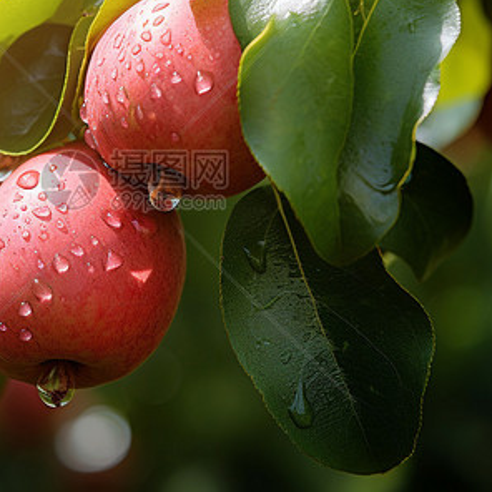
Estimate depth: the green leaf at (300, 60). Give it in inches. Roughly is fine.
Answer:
About 15 inches.
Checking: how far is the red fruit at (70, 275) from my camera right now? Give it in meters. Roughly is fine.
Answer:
About 0.40 meters.
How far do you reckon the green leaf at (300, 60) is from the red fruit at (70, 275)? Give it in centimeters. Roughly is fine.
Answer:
About 9 centimeters.
